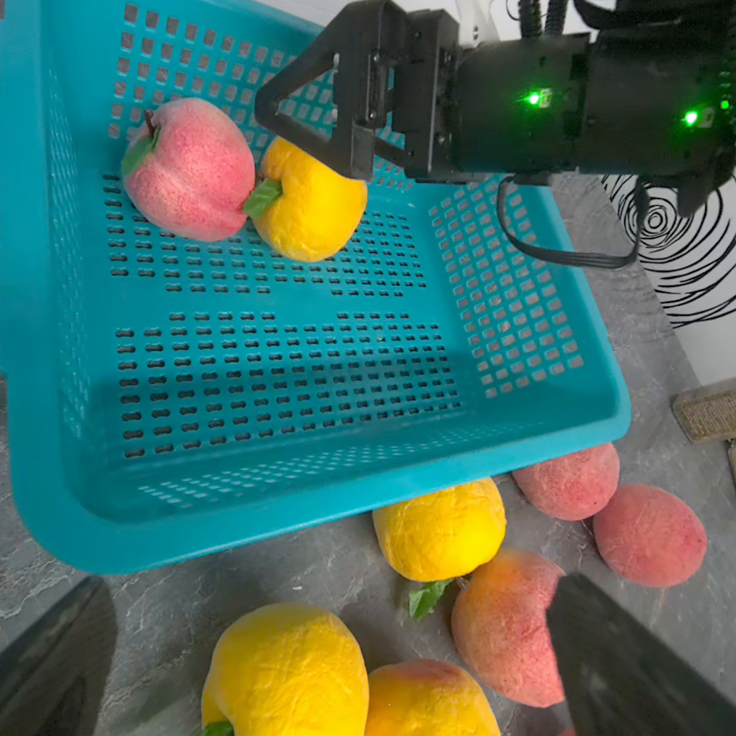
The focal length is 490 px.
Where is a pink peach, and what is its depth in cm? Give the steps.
Position in the image: (569, 485)
Endpoints: (529, 501), (618, 473)
Apparent size = √((618 - 529)² + (501 - 473)²) = 93 px
Real size ≈ 6.6 cm
Depth = focal length × real size / apparent size = 490 × 6.6 / 93 = 34.8 cm
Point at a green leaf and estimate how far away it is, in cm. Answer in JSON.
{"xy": [264, 195], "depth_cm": 30.0}
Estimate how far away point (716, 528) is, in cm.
52.2
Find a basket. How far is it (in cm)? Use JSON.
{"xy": [240, 394], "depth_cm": 29.8}
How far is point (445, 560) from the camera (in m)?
0.266
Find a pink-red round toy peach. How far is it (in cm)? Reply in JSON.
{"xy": [502, 603], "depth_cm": 28.3}
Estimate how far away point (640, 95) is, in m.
0.192
